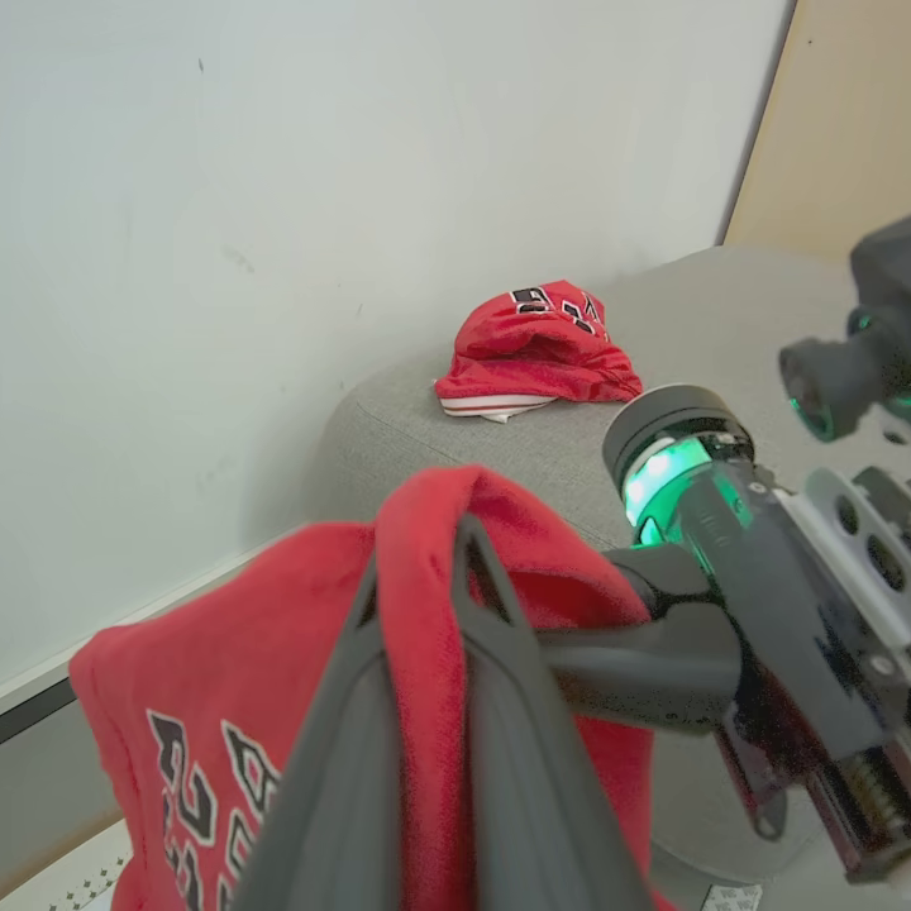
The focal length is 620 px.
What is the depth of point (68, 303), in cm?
51.4
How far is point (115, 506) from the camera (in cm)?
63.0
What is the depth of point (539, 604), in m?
0.126
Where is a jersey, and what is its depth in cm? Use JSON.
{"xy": [537, 348], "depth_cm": 56.6}
